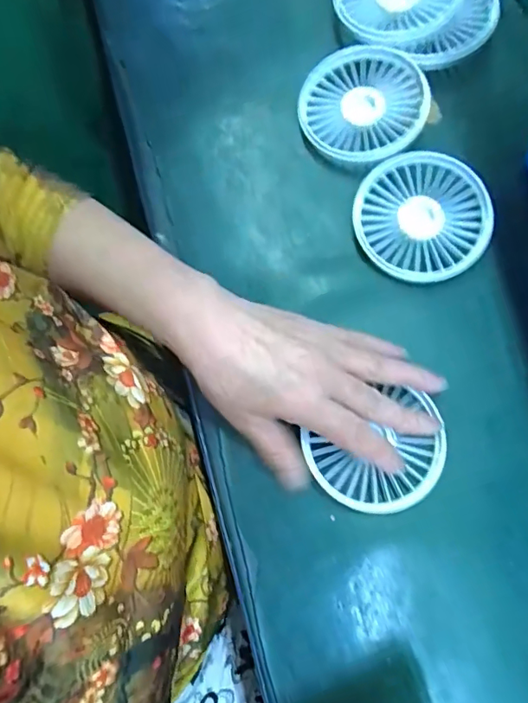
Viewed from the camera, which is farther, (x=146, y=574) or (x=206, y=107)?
(x=206, y=107)

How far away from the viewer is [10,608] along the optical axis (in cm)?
17.3

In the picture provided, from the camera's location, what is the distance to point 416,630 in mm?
297

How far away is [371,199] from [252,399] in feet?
0.569

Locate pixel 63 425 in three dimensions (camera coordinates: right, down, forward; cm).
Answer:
(-8.2, 3.0, 20.2)

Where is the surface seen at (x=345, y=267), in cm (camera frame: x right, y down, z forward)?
(5.7, -5.8, 35.4)

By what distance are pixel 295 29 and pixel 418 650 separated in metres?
0.444

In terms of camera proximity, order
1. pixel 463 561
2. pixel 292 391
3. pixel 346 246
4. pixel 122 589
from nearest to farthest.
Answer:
1. pixel 122 589
2. pixel 292 391
3. pixel 463 561
4. pixel 346 246

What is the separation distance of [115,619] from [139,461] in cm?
6.8

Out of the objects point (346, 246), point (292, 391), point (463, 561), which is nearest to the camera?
point (292, 391)

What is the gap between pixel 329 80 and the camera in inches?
15.14

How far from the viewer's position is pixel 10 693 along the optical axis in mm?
172

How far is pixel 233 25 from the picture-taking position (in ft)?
1.348

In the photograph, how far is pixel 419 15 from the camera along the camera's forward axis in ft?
1.243

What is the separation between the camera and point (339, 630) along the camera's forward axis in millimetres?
296

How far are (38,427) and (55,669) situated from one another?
96 millimetres

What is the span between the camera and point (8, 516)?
17.9 cm

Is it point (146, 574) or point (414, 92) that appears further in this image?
point (414, 92)

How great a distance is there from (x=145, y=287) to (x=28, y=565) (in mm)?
163

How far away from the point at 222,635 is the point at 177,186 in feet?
1.346

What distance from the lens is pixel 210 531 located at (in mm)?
348

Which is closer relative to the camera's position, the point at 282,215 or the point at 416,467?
the point at 416,467

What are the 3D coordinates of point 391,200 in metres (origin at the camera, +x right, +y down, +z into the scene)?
(0.089, -0.105, 0.356)
